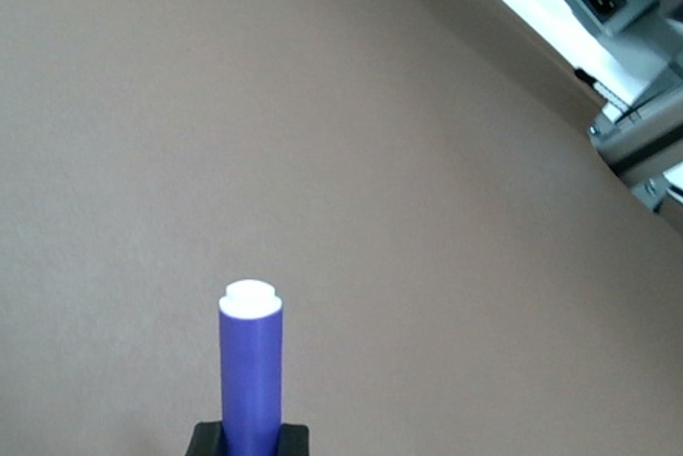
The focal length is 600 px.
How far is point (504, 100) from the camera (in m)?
0.411
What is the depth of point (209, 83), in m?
0.362
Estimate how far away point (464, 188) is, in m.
0.379
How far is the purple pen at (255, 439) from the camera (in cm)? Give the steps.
Real size ≈ 1.3 cm
Opposite edges: (226, 439), (277, 439)
Size in the image = 277 - 226 = 51 px
Distance = focal length × real size / size in the image = 600 × 1.3 / 51 = 15.3 cm
